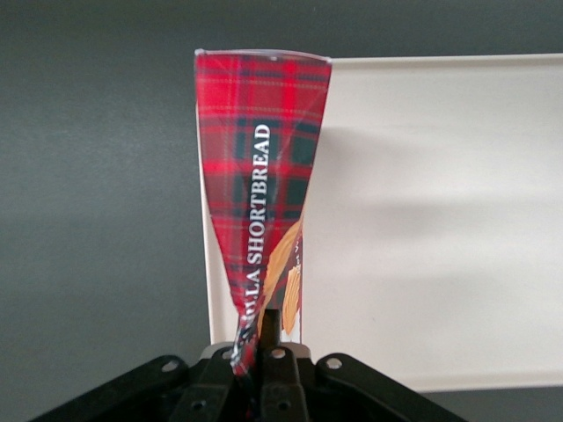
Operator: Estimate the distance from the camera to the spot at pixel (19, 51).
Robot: It's about 255 mm away.
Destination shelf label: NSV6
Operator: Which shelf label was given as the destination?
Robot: The destination shelf label is NSV6.
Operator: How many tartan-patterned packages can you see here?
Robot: There is one tartan-patterned package.
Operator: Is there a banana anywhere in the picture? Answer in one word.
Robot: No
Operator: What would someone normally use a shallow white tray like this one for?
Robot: It is normally used for holding or carrying things.
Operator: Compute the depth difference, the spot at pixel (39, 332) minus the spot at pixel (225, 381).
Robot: 188 mm more distance.
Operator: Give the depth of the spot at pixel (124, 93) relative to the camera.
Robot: It's 261 mm away.
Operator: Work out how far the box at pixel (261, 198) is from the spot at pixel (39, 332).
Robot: Somewhere around 289 mm.
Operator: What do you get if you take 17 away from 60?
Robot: Taking 17 away from 60 leaves 43.
